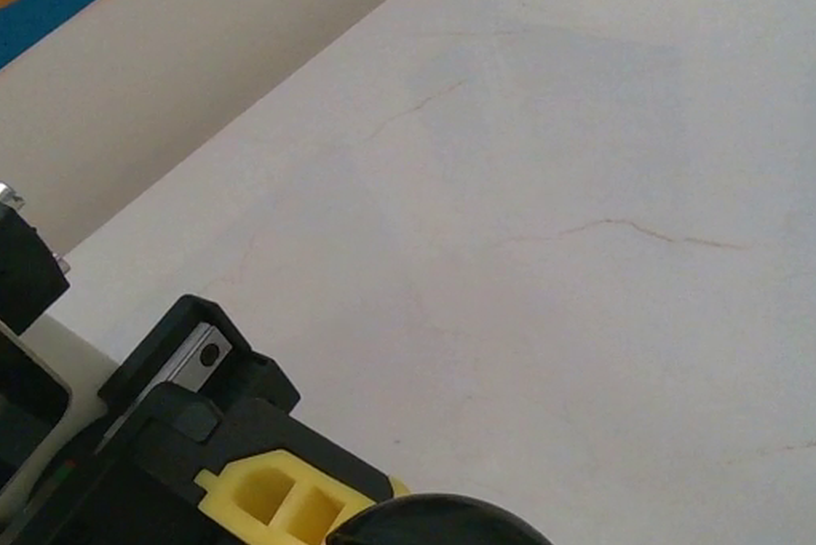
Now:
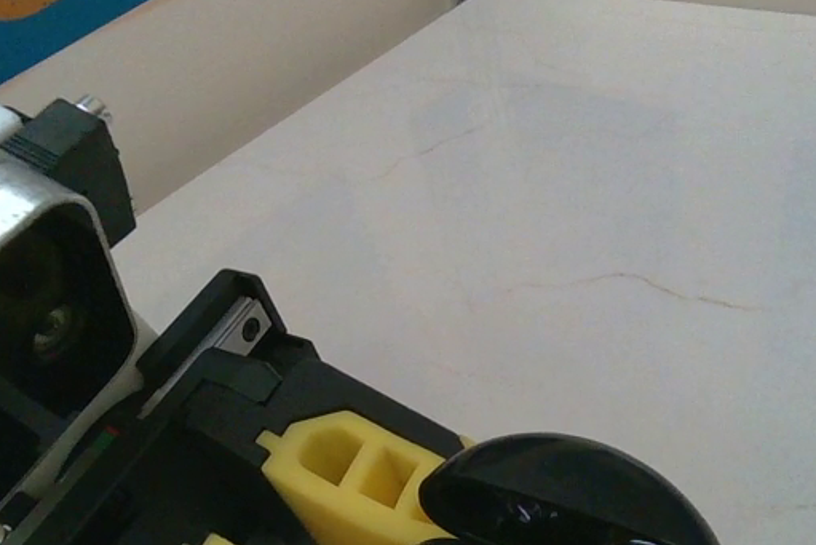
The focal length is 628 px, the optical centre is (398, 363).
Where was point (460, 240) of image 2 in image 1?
[447, 197]
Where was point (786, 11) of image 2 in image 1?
out of view
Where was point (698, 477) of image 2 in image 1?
[682, 423]
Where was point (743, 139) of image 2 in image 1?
[738, 68]
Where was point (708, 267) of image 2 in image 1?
[698, 207]
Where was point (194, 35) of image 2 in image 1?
[178, 10]
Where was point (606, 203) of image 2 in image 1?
[594, 148]
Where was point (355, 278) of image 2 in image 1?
[344, 244]
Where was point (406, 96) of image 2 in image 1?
[395, 54]
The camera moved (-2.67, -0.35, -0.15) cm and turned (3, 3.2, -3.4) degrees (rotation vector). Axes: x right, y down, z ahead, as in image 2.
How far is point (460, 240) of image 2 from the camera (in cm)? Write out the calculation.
In image 1: (447, 197)
Lens distortion: small
Without the rotation = (447, 197) rotated by (-3, -3.2, 3.4) degrees = (420, 234)
Disparity in x = 420 − 460 = -40 px
Pixels from centre = 420 − 398 = 22 px
Depth = (focal length × move right − pixels from centre × move ahead) ÷ disparity = (628 × (-2.67) − 22 × (-0.15)) ÷ (-40) = (-1676.76 − (-3.3)) ÷ (-40) = -1673.46 ÷ (-40) = 41.8 cm
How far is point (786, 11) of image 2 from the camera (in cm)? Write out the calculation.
In image 1: out of view, so can't triangulate
Depth ≈ 49.5 cm
